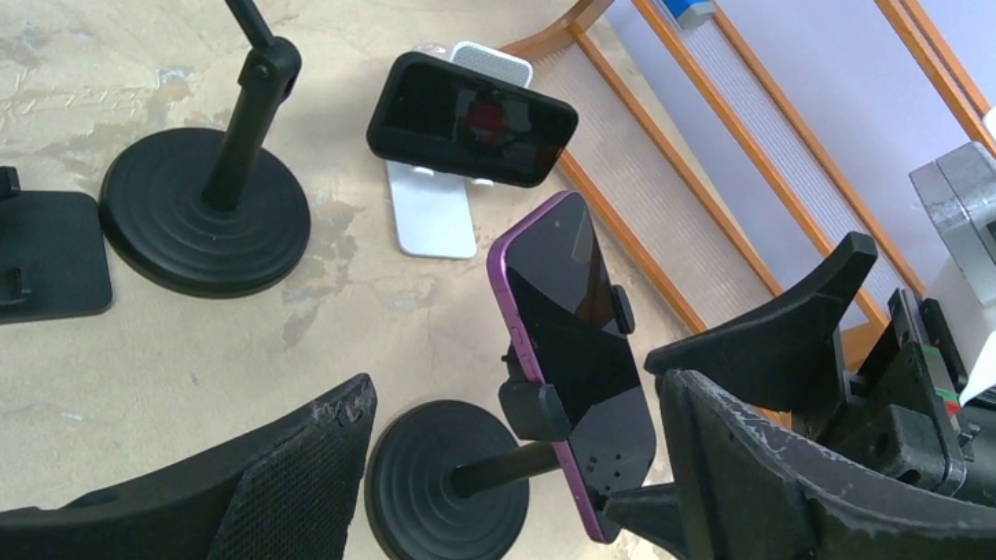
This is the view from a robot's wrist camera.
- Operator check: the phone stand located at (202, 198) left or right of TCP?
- left
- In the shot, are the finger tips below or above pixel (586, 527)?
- above
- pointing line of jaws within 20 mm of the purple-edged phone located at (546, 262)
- no
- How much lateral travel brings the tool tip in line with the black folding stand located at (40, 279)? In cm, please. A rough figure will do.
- left 25 cm
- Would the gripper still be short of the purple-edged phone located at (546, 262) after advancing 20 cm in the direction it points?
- no
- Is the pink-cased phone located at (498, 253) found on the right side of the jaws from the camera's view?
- no
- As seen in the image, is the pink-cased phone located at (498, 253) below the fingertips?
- no
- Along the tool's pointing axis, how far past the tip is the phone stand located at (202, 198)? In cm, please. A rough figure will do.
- 19 cm
